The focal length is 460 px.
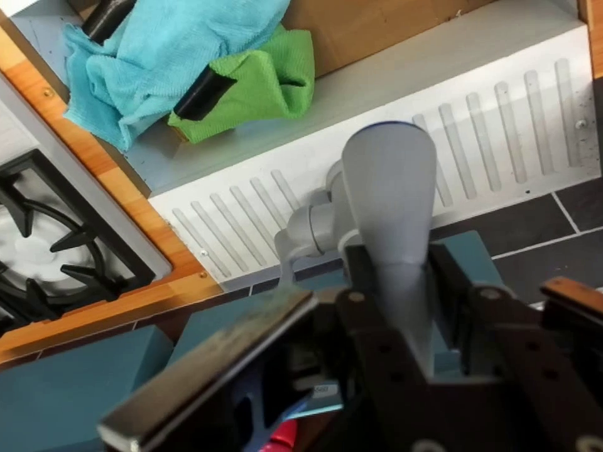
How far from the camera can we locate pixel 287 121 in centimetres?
36.4

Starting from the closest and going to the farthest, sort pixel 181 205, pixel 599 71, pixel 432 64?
pixel 599 71 → pixel 432 64 → pixel 181 205

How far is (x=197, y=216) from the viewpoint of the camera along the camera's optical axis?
0.38m

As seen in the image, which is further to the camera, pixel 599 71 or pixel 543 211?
pixel 543 211

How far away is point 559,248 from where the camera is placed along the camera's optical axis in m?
0.30

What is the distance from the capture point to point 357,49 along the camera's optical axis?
1.254 ft

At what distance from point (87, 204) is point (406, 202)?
28.4 centimetres

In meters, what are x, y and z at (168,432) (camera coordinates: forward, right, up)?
(0.082, -0.023, -0.036)

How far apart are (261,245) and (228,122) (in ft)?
0.36

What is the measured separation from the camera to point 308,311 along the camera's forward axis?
12.0 cm

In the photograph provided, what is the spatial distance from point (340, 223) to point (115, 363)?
22.2 centimetres

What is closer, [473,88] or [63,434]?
[473,88]

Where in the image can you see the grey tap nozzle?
(389,176)

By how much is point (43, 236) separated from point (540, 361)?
1.241 ft

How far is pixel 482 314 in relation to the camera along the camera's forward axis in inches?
4.35

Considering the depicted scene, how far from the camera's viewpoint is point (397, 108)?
1.022ft

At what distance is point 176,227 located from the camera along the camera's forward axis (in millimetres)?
392

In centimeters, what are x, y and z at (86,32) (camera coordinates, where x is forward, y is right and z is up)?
(35.7, -16.2, 14.6)
